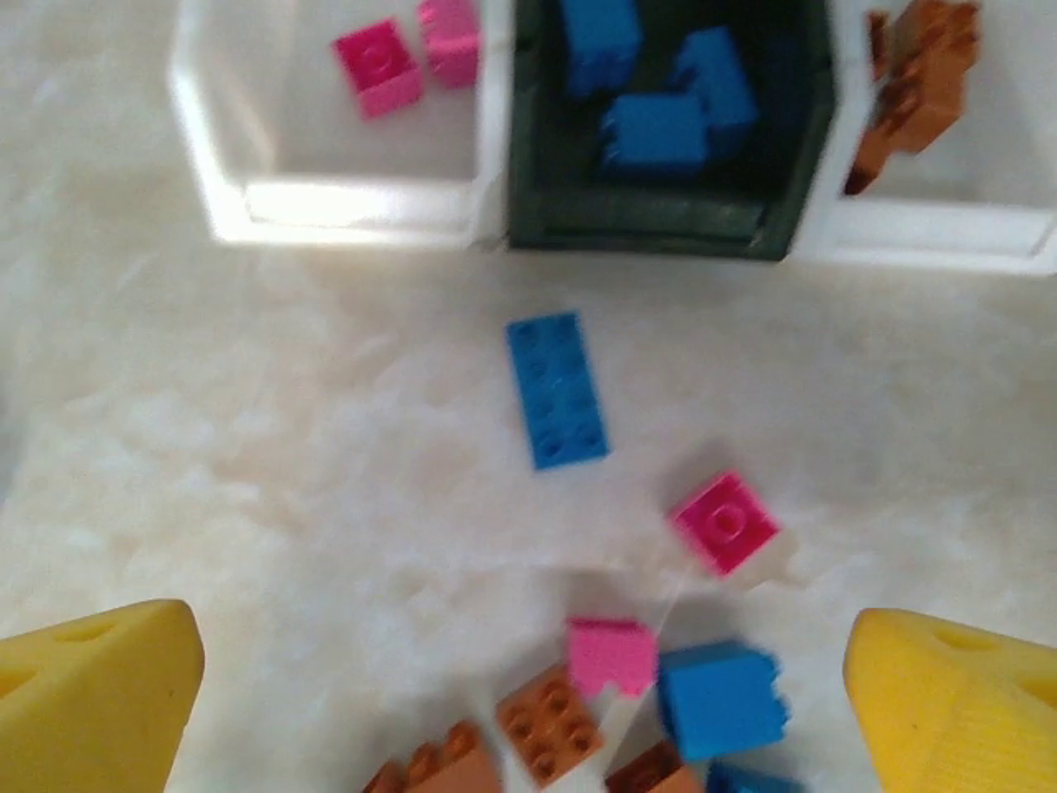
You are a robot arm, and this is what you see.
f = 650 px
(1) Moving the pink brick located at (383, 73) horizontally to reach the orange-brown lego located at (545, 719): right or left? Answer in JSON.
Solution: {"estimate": "right"}
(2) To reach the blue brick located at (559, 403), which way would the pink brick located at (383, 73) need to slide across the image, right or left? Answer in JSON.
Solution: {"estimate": "right"}
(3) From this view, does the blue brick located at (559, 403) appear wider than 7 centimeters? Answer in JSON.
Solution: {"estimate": false}
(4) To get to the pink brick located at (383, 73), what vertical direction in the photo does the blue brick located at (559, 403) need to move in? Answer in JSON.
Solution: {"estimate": "up"}
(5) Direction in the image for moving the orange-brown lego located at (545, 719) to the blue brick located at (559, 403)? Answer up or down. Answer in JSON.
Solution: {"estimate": "up"}
